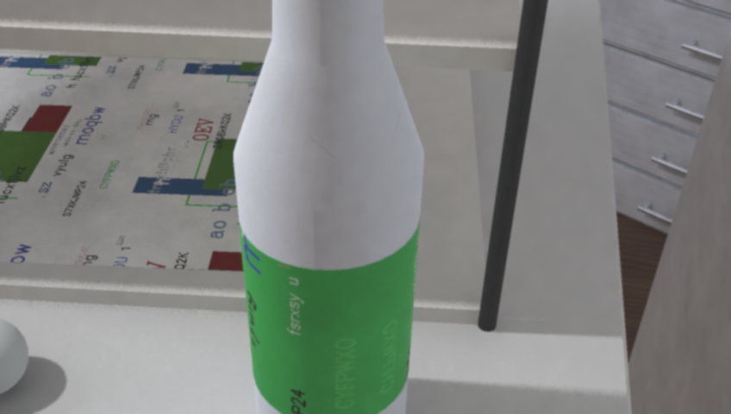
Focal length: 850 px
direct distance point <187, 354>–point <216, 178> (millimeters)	122
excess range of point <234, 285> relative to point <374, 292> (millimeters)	136
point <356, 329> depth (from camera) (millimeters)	278
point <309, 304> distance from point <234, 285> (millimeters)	144
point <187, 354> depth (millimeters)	384
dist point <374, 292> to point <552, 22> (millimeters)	447
